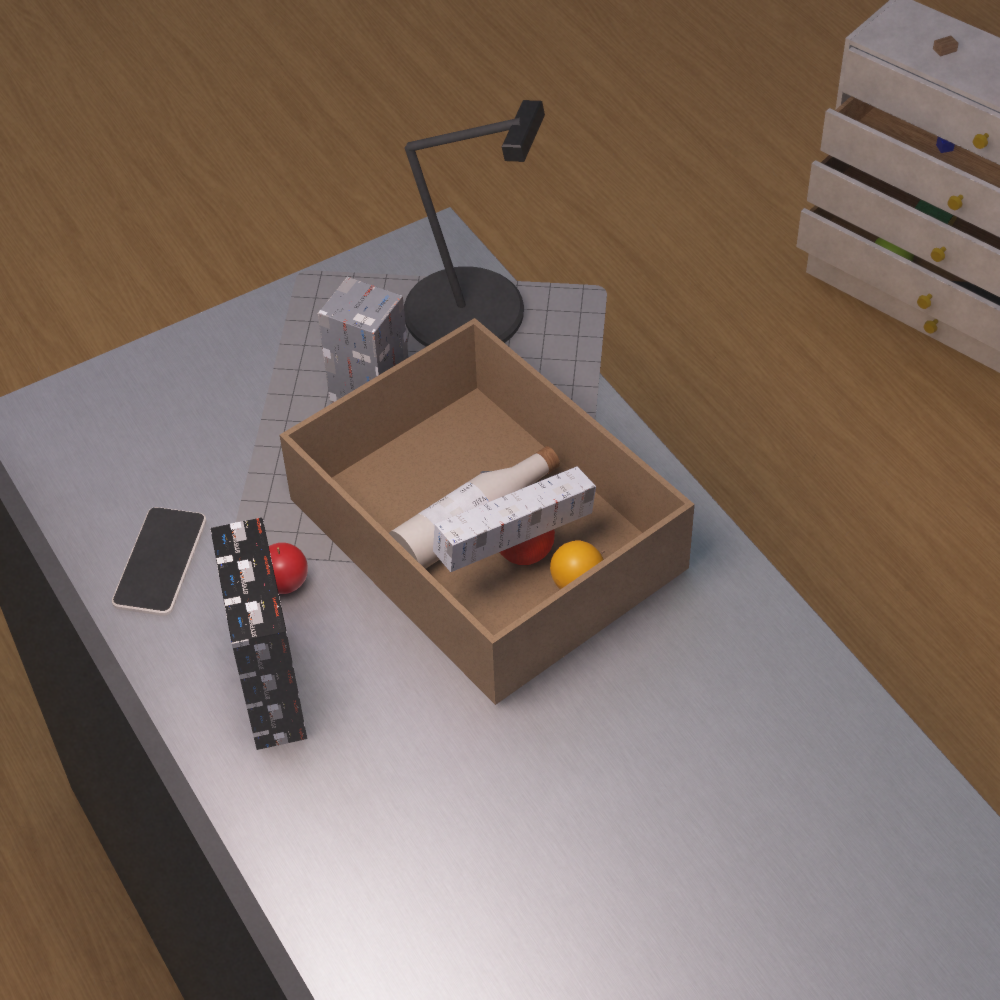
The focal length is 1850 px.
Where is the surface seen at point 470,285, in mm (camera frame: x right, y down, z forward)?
(-40, -291, 2511)

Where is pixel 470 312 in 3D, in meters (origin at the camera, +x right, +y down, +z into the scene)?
(-0.039, -0.251, 2.478)

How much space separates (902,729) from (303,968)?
70.8cm

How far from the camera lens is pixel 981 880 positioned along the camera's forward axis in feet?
6.390

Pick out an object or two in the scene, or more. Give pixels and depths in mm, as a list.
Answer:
- phone (159,561): 2237 mm

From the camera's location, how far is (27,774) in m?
3.131

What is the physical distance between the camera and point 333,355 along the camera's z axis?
7.505 ft

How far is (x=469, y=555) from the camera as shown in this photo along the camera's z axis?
2.098m

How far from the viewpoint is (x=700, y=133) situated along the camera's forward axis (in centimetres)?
415.7

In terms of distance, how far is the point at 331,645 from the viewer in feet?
7.091

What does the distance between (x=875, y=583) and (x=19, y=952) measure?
1597mm

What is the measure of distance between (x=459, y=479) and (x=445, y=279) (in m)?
0.345

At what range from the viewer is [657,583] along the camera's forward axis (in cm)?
218.6

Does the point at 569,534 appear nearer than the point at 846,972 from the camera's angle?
No

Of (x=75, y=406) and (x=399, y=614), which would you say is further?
(x=75, y=406)

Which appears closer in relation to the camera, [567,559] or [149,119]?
[567,559]

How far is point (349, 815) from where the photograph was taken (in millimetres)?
2016

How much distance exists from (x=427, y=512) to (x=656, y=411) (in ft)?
4.870
